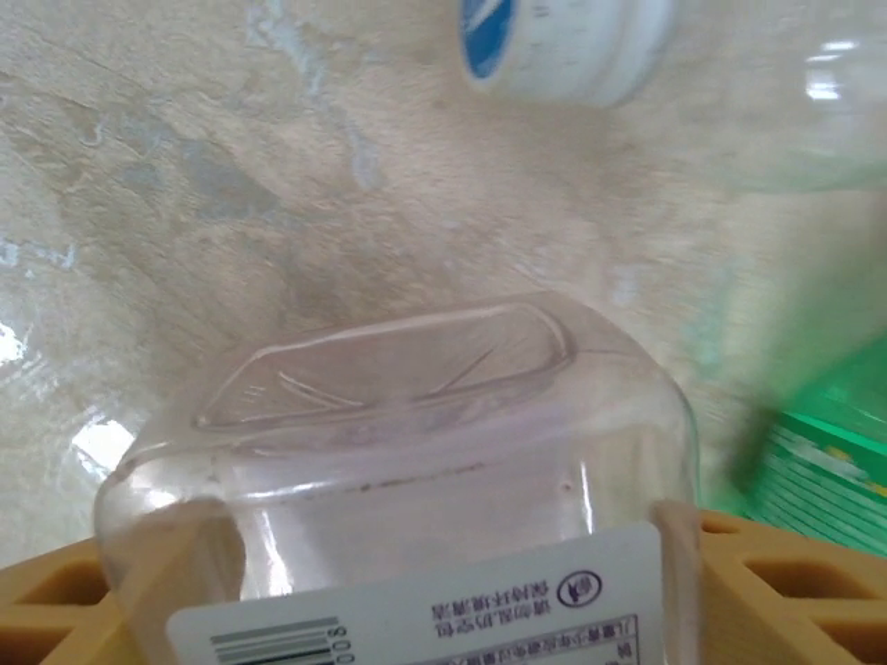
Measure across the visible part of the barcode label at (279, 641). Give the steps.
Physical span ≈ 1.2 cm
Edges: (211, 641), (329, 641)
Span in pixels = 329 - 211 = 118 px
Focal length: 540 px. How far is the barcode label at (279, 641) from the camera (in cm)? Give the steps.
Distance = focal length × physical span / span in pixels = 540 × 1.2 / 118 = 5.5 cm
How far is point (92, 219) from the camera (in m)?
0.100
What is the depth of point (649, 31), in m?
0.075
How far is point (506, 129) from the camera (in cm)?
11.8
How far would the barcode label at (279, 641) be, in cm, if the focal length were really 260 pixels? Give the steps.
Distance = focal length × physical span / span in pixels = 260 × 1.2 / 118 = 2.6 cm
